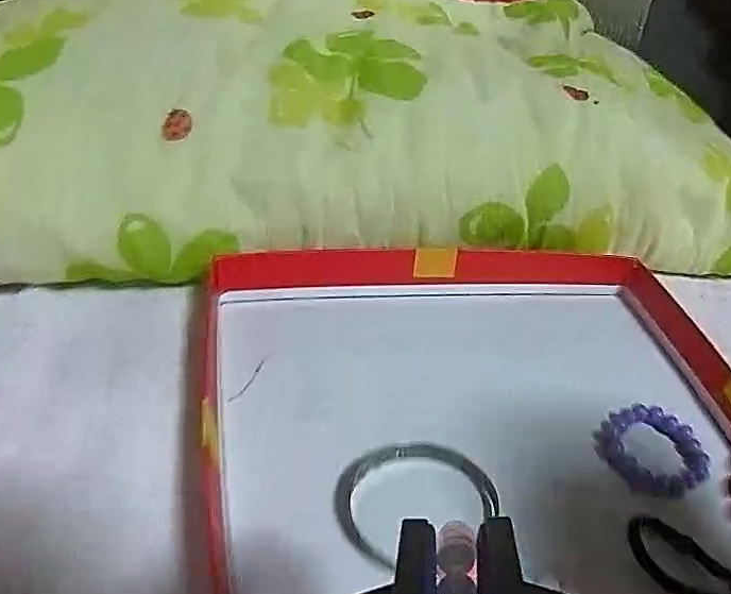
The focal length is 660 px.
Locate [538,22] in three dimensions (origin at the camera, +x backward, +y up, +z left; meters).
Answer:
(-0.628, 0.293, -0.172)

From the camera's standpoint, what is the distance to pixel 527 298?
0.39m

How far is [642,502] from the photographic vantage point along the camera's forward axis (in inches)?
10.44

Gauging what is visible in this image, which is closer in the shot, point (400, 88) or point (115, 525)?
point (115, 525)

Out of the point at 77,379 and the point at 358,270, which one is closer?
the point at 77,379

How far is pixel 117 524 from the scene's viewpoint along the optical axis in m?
0.24

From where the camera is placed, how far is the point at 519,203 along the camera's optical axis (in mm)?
390

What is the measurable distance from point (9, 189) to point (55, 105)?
0.184ft

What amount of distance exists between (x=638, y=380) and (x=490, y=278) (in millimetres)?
108

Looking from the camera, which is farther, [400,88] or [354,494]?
[400,88]

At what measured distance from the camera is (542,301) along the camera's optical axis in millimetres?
387

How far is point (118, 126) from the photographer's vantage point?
0.34m

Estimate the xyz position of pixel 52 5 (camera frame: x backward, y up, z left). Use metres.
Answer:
(-0.402, 0.214, 0.231)

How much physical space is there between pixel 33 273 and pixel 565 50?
47.6 cm

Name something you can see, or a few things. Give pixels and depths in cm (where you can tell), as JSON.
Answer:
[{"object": "purple bead bracelet", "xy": [655, 452]}, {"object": "red box", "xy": [697, 356], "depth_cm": 33.8}, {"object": "silver bangle", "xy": [360, 473]}, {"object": "black hair tie", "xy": [692, 566]}, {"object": "green-flowered pillow", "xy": [256, 141], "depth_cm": 35.8}]

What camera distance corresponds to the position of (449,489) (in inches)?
10.30

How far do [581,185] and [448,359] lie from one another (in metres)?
0.16

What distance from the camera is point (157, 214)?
1.134 feet
